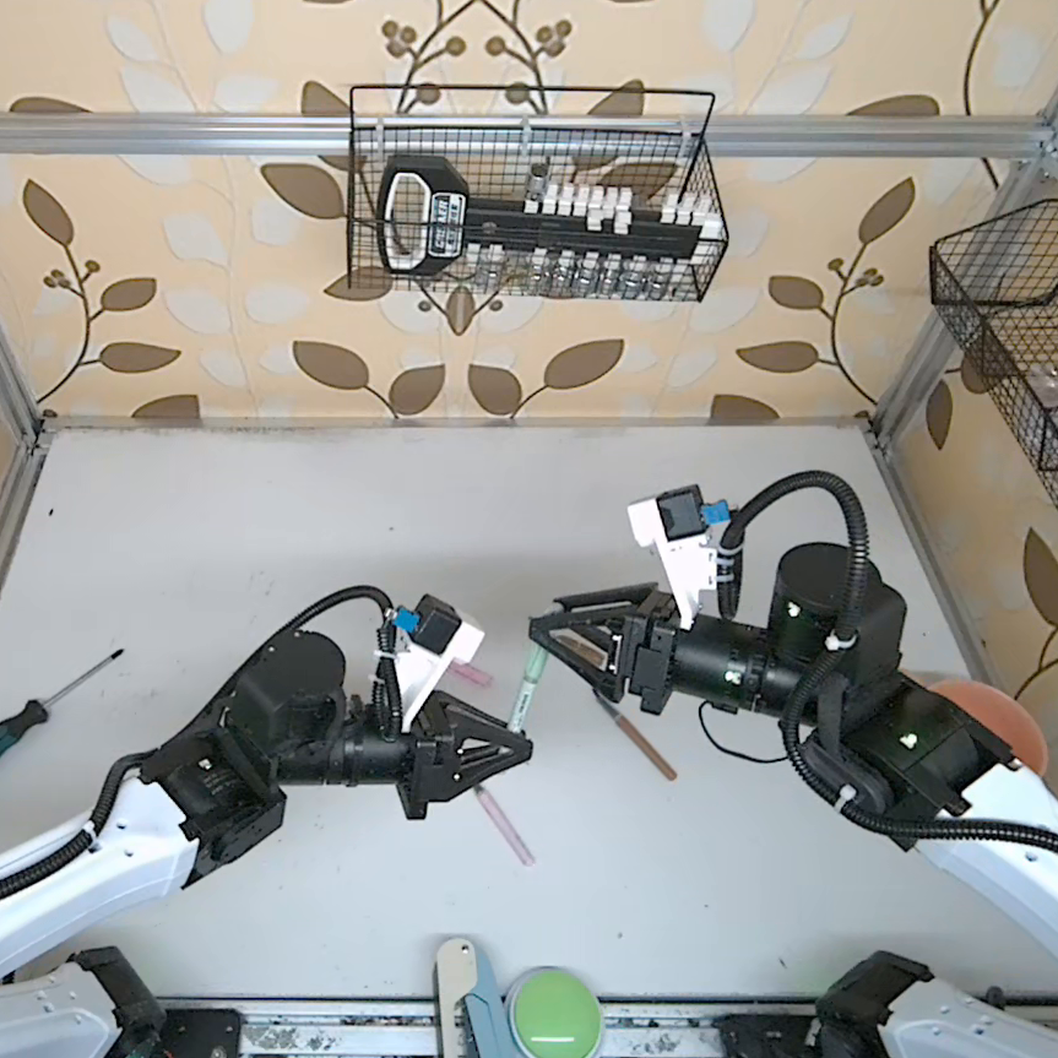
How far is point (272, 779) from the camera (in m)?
0.598
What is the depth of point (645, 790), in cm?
91.3
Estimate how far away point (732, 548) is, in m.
0.600
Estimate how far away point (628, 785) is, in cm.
90.9
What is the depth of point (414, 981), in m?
0.796
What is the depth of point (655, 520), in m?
0.605
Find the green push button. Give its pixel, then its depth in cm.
(555, 1016), 75.0 cm
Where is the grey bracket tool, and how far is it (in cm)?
(468, 1002), 75.1 cm
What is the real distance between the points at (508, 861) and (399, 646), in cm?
34.2
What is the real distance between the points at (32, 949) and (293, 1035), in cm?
36.4
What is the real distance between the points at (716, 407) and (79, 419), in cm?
88.8
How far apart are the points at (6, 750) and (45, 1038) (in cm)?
41.0
